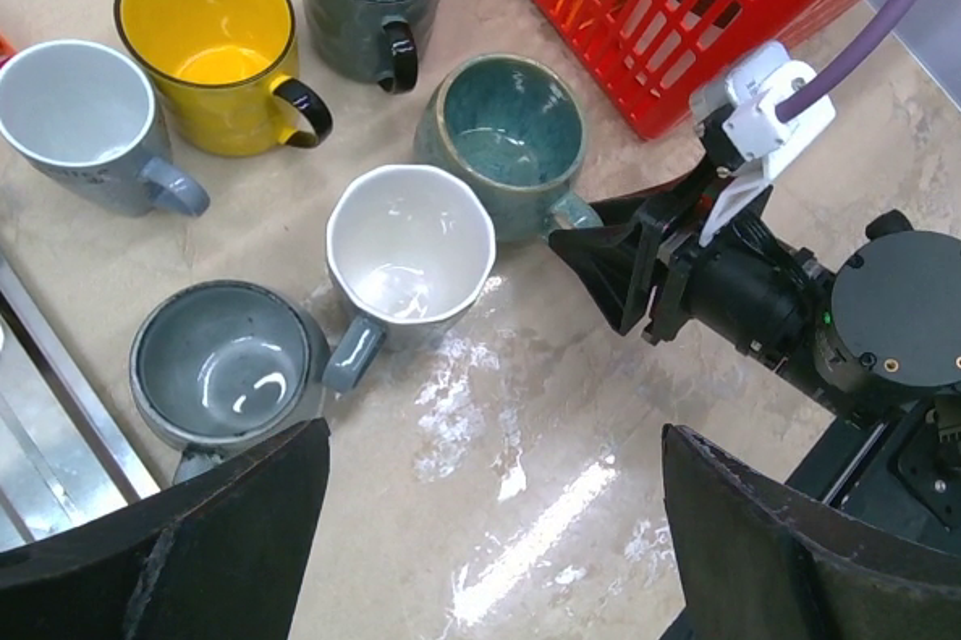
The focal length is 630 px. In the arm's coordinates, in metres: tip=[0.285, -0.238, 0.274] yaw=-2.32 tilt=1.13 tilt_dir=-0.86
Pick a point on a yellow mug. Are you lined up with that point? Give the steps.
Yellow mug: at (206, 46)
Where the gripper would land, going straight down: (416, 480)
Offset right in the picture ≈ -0.146 m
Offset up in the picture ≈ 0.261 m
Picture right, in the arm's axes = (cos(yaw), sin(yaw)) = (cos(-2.32), sin(-2.32)) = (-0.681, -0.732)
Picture up, in the arm's axes = (-sin(yaw), cos(yaw)) = (0.732, -0.681)
Move = offset right × picture right + offset up × picture up = -0.146 × (-0.681, -0.732) + 0.261 × (0.732, -0.681) = (0.290, -0.071) m
Target = tip + move = (0.285, -0.238) + (0.290, -0.071) = (0.575, -0.309) m
Distance to move = √(0.290² + (-0.071)²) = 0.299 m
Lined up (within 0.02 m)? 0.299 ≥ 0.02, so no
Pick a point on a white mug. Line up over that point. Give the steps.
White mug: at (408, 246)
Where the gripper would land, going straight down: (416, 480)
Offset right in the picture ≈ -0.015 m
Offset up in the picture ≈ 0.120 m
Picture right, in the arm's axes = (cos(yaw), sin(yaw)) = (cos(-2.32), sin(-2.32)) = (-0.681, -0.732)
Picture up, in the arm's axes = (-sin(yaw), cos(yaw)) = (0.732, -0.681)
Move = offset right × picture right + offset up × picture up = -0.015 × (-0.681, -0.732) + 0.120 × (0.732, -0.681) = (0.098, -0.071) m
Target = tip + move = (0.285, -0.238) + (0.098, -0.071) = (0.383, -0.309) m
Distance to move = √(0.098² + (-0.071)²) = 0.121 m
Lined up to begin with (within 0.02 m)? 0.121 ≥ 0.02, so no
